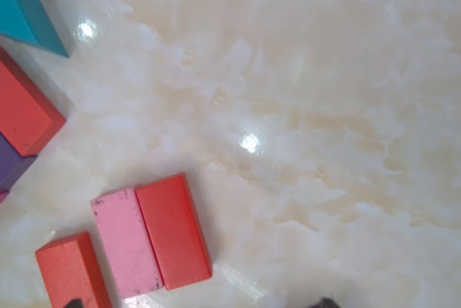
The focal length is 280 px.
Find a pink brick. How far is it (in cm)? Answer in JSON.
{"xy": [115, 208], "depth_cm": 16.8}
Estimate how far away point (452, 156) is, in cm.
16.5
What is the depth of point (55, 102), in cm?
17.8
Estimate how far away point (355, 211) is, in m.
0.172
